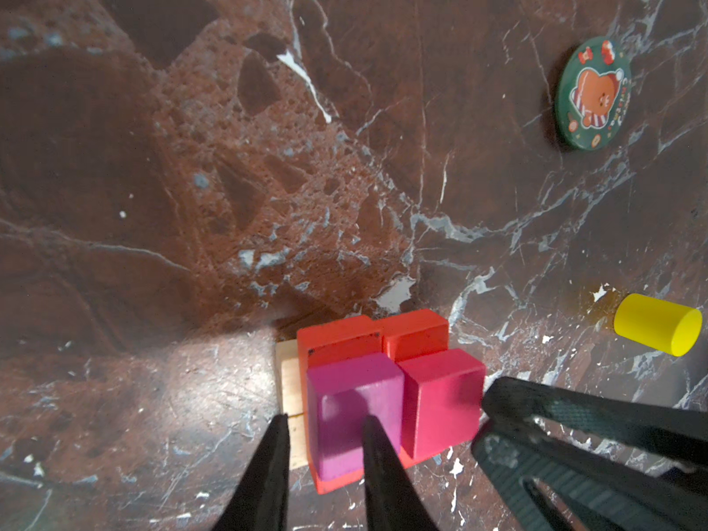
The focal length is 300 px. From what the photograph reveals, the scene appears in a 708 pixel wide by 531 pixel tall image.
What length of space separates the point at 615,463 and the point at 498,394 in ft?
0.11

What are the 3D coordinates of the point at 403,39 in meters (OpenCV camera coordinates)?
(0.019, -0.084, 0.120)

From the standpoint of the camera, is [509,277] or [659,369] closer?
[509,277]

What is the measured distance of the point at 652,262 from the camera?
230mm

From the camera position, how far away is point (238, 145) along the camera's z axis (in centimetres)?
10.3

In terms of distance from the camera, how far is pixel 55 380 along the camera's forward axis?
9.5cm

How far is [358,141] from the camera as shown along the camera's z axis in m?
0.12

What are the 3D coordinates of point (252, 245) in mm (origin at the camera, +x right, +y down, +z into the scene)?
(-40, -7, 113)

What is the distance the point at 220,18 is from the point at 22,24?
0.05 metres

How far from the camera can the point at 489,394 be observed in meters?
0.12

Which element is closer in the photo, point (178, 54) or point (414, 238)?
point (178, 54)

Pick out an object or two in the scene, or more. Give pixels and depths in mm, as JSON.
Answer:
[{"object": "green round badge", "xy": [594, 94], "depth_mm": 158}, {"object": "yellow cylinder", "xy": [656, 328], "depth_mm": 206}, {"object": "pink-magenta cube", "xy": [440, 395], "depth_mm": 107}, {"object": "purple-magenta cube", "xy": [352, 390], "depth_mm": 92}]

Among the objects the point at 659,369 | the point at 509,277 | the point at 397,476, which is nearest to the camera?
the point at 397,476

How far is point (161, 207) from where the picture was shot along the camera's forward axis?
0.320 ft

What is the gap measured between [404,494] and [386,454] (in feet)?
0.04

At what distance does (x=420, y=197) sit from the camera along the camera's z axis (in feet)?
0.46

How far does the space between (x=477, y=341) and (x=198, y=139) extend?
166mm

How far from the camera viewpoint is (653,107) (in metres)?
0.19
